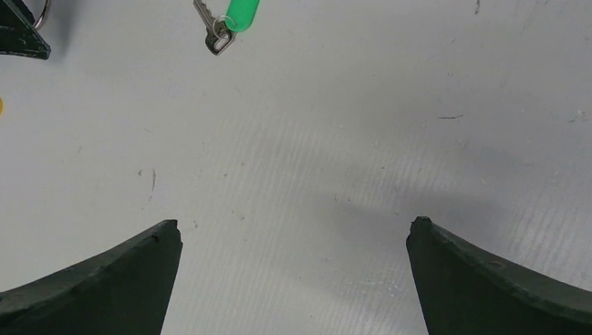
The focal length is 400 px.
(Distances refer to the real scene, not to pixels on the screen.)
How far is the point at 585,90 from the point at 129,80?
329 mm

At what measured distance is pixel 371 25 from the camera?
26.0cm

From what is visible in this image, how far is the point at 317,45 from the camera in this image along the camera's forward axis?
0.27 m

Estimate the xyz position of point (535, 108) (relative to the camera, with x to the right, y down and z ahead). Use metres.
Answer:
(0.134, -0.033, 0.219)

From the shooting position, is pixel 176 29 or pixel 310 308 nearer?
pixel 310 308

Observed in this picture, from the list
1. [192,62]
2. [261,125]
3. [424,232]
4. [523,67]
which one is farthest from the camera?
[192,62]

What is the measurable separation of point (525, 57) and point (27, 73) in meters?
0.44

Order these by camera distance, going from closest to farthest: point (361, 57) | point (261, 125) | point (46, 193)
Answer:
1. point (361, 57)
2. point (261, 125)
3. point (46, 193)

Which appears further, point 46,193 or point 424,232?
point 46,193

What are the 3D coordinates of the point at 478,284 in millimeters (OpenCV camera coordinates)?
(43, 27, 91)

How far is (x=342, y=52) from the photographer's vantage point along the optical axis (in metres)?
0.27

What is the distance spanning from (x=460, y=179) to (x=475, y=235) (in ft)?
0.11

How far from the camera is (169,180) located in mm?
320

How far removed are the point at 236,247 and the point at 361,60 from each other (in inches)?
6.28

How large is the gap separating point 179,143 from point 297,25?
0.13 meters

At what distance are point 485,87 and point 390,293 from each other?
0.449ft

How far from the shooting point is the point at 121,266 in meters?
0.10

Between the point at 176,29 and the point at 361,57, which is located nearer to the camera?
the point at 361,57

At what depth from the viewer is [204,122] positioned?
12.17 inches

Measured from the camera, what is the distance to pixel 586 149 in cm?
20.8

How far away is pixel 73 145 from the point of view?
1.207 ft

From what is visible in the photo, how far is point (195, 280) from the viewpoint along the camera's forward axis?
0.997ft

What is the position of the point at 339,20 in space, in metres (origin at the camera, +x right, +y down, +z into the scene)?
(0.029, -0.099, 0.269)
